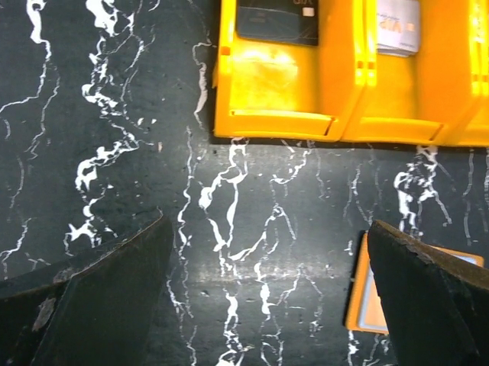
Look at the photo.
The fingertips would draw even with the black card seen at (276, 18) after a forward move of 0.26 metres.
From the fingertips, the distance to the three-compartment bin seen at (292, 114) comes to 0.17 metres.
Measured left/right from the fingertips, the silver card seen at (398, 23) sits 0.14 metres to the right.
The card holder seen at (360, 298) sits 0.24 metres from the gripper's fingertips.
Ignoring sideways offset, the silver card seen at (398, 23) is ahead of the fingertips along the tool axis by 0.29 metres.
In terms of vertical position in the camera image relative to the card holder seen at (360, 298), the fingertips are further up.
